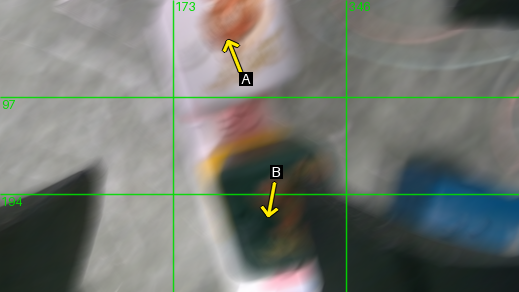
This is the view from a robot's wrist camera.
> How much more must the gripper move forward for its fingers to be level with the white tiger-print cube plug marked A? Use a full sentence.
To be level with the white tiger-print cube plug marked A, the gripper must still advance 0.052 meters.
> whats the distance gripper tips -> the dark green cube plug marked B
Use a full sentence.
Measured at the fingertips, my distance to the dark green cube plug marked B is 0.040 meters.
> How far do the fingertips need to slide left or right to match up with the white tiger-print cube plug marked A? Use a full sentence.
The horizontal offset in the image from the tool tip to the white tiger-print cube plug marked A is 0.014 meters right.
